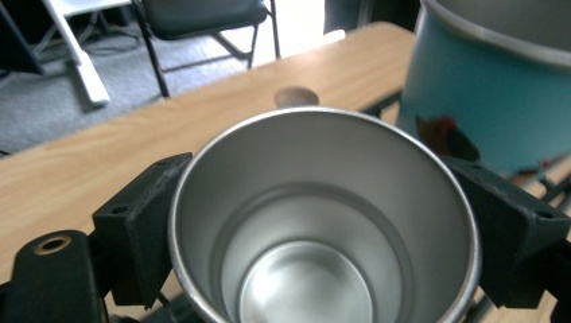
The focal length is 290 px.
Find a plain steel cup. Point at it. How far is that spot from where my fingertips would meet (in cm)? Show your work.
Where the fingertips would meet: at (310, 181), depth ≈ 11.4 cm
Plain steel cup: at (323, 234), depth ≈ 11.4 cm
Ahead = object depth - fingertip depth = 11.4 - 11.4 = 0.0 cm
Right of the fingertips ≈ 0.5 cm
Down from the fingertips ≈ 2.1 cm
Total distance = sqrt(ahead^2 + right^2 + down^2) = sqrt(0.0^2 + 0.5^2 + 2.1^2) = 2.2 cm
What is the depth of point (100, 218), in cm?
6.4
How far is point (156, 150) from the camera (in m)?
0.27
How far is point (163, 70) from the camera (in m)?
1.26
